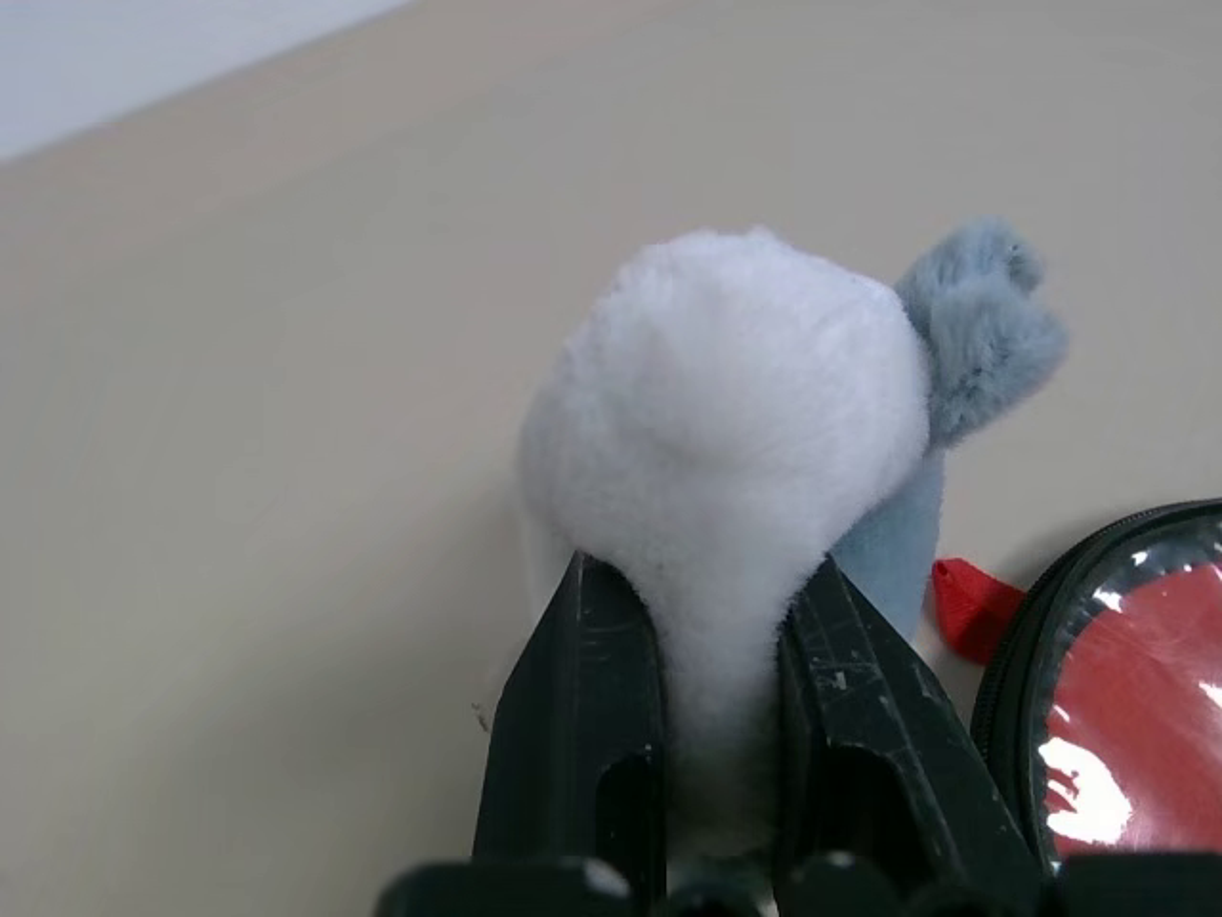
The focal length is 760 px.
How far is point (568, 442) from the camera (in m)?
0.078
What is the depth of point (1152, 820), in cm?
14.9
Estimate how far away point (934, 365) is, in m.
0.084
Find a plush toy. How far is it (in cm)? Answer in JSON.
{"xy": [753, 409], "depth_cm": 6.9}
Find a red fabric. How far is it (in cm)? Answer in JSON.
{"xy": [974, 602], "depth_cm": 18.1}
